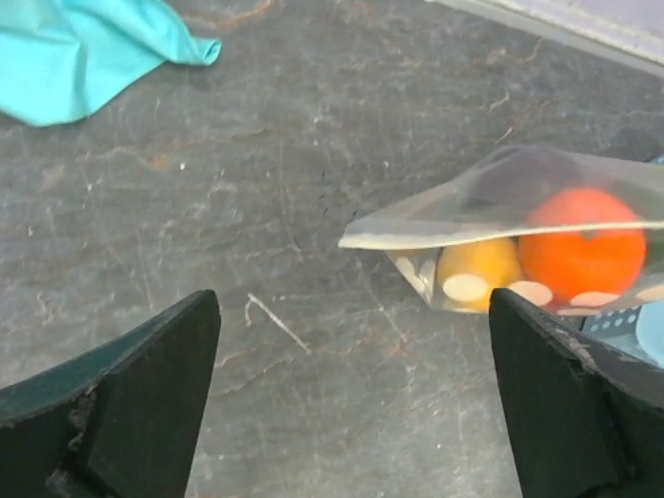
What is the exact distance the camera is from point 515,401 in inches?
4.90

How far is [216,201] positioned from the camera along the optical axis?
0.446 meters

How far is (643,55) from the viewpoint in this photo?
2.276 ft

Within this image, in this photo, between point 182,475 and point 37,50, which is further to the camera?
point 37,50

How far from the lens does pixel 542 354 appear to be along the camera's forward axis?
10.5 centimetres

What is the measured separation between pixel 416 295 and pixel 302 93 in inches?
8.66

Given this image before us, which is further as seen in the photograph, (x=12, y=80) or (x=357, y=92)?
(x=357, y=92)

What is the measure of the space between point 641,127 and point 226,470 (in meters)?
0.632

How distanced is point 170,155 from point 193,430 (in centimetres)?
35.3

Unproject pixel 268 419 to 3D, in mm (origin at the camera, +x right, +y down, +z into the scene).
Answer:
(-48, 131, 411)

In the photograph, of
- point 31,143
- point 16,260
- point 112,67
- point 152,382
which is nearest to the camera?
point 152,382

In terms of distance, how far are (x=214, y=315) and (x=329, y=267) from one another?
12.33 inches

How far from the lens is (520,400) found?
121 millimetres

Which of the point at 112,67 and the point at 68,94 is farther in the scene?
the point at 112,67

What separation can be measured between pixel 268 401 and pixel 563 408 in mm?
344

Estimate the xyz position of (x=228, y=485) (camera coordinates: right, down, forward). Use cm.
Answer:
(-7.5, 17.2, 39.0)

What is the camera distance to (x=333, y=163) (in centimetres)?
49.1

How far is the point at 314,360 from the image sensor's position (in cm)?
43.5

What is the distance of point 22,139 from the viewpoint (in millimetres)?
411

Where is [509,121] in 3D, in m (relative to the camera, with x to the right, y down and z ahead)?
(0.201, -0.144, 0.579)

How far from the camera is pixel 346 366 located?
442 millimetres

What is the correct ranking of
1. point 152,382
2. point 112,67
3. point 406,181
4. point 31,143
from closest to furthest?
point 152,382 < point 31,143 < point 112,67 < point 406,181

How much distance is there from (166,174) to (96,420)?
0.380 meters
